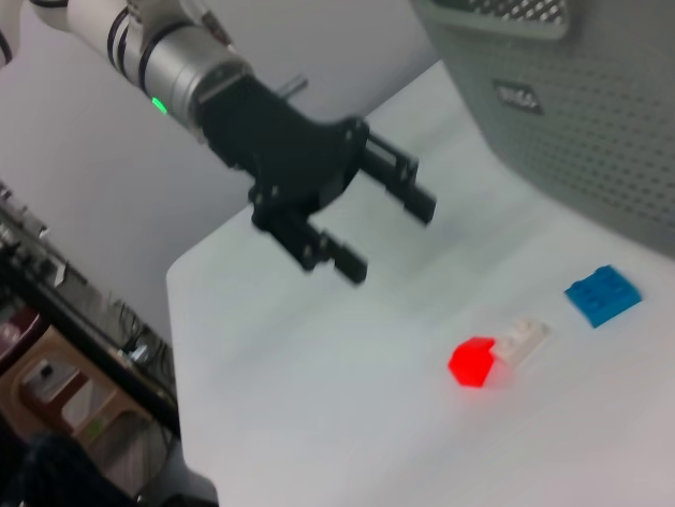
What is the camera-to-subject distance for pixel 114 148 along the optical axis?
783 millimetres

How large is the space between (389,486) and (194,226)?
54.8cm

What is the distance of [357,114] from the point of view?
0.847 m

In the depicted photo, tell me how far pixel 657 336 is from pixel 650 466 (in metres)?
0.077

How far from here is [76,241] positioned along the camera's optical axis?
0.826 m

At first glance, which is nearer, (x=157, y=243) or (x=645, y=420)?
(x=645, y=420)

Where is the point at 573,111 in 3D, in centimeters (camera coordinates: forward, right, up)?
(34.5, 12.5, 7.5)

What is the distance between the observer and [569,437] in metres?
0.333

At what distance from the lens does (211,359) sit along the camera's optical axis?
0.593 meters

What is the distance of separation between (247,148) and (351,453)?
0.202m

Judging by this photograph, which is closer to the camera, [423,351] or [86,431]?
[423,351]

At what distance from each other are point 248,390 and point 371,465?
162 millimetres

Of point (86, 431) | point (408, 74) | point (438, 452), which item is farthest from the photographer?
point (86, 431)

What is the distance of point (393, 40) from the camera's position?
0.820 m

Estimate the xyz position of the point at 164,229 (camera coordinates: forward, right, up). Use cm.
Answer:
(84.4, -22.3, 3.1)

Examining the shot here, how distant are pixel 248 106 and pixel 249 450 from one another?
0.242 metres

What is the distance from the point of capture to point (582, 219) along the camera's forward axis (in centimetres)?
44.6

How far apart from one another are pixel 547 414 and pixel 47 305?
110.2 centimetres

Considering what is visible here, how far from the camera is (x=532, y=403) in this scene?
1.183 ft

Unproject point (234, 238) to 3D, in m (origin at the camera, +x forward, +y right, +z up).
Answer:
(0.762, -0.121, 0.017)

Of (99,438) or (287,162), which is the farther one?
(99,438)

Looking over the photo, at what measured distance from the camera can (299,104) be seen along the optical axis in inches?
32.24

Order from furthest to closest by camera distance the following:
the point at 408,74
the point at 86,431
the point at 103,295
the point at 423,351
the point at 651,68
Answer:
the point at 103,295 > the point at 86,431 > the point at 408,74 > the point at 423,351 > the point at 651,68
